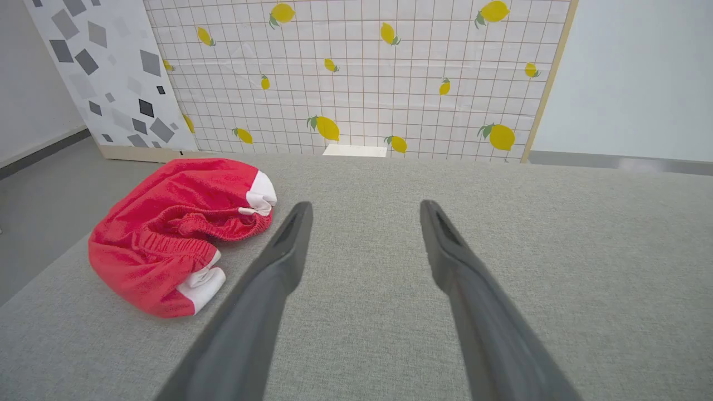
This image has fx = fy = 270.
point (364, 34) distance from viewpoint: 71.0 cm.
point (395, 291) or point (263, 135) farther away: Point (263, 135).
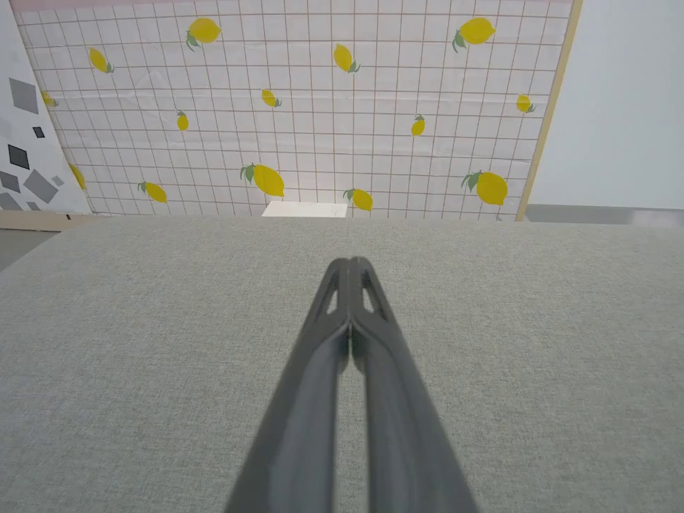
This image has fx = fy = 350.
point (61, 172) distance from viewpoint: 86.4 cm.
point (194, 459) or point (679, 305) farther away: Point (679, 305).
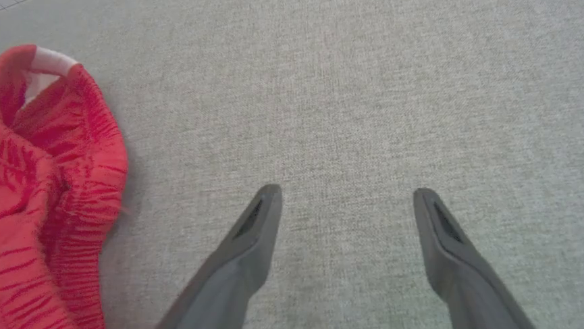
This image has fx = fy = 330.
point (368, 232) distance from viewpoint: 11.5 cm.
point (282, 7) or point (346, 157) farther away: Point (282, 7).
